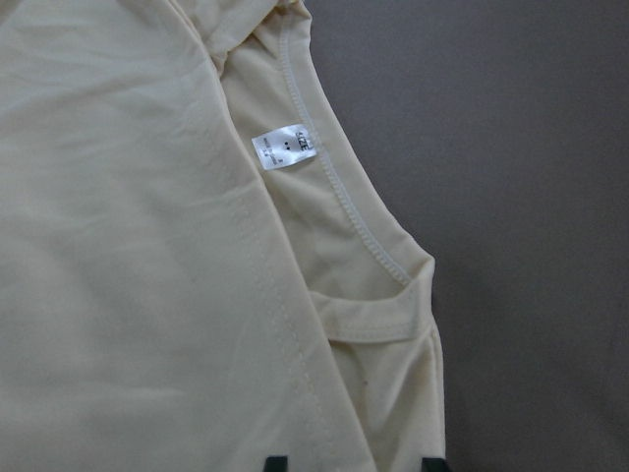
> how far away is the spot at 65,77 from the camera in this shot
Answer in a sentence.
The spot at 65,77 sits about 24.2 cm away.
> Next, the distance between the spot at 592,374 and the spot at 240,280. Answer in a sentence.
I'd say 13.4 cm.
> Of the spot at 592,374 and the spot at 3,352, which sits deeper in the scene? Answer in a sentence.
The spot at 3,352 is more distant.
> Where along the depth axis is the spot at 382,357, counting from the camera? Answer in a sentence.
That's 16.5 cm.
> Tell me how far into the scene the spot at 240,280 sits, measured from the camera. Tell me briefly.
Approximately 18.6 cm.
